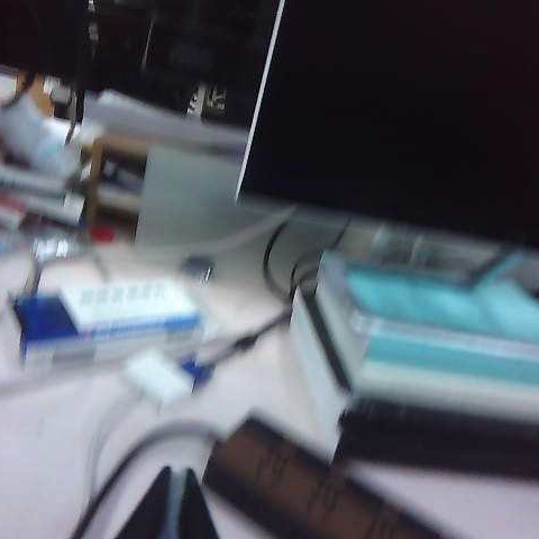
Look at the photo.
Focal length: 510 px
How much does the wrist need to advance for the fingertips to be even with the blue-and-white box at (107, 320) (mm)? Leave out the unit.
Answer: 370
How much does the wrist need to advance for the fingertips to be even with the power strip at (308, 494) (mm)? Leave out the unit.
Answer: 178
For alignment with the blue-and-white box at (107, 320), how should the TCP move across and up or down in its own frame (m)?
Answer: left 0.119 / down 0.221
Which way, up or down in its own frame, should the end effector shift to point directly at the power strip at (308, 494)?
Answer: down
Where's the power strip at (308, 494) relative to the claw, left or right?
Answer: right
